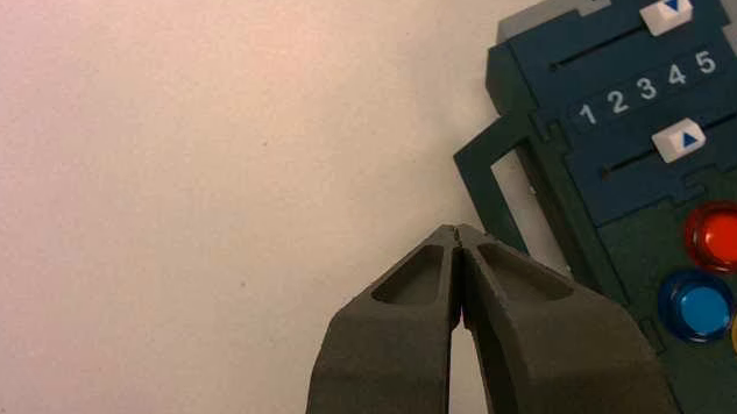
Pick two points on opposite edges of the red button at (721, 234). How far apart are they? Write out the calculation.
Physical size ≈ 3.2 cm
Endpoints: (721, 200), (721, 272)
Size in pixels = 272 - 200 = 72 px
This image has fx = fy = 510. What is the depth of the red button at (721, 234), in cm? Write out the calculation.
Depth = focal length · physical size / size in pixels = 510 · 3.2 / 72 = 22.7 cm
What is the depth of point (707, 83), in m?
0.234
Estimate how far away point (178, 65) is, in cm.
35.2
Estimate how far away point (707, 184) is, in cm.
23.0
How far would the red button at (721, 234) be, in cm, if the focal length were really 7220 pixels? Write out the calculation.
Depth = focal length · physical size / size in pixels = 7220 · 3.2 / 72 = 320.9 cm
